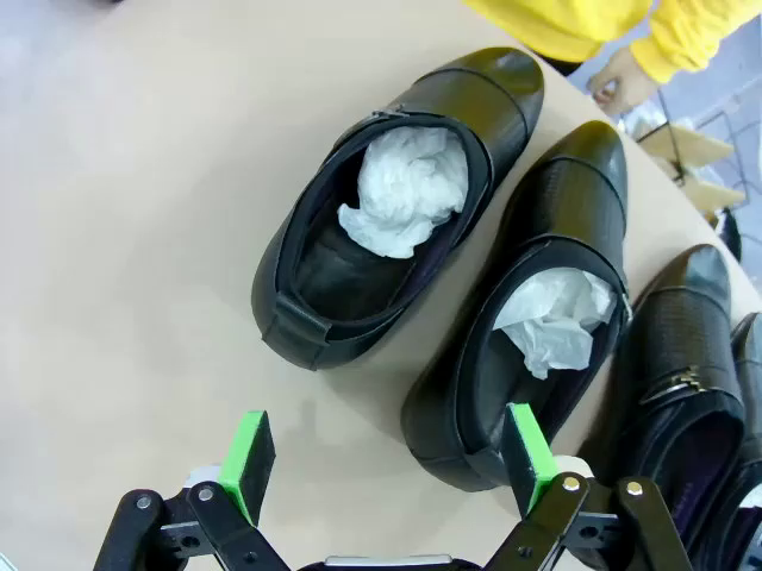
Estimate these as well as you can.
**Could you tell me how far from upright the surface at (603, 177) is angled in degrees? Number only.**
72

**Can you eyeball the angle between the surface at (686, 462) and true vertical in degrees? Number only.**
57

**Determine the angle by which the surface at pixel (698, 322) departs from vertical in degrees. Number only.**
53

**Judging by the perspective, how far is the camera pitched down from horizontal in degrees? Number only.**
77

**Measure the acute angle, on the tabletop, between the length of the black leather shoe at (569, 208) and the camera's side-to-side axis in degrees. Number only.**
57

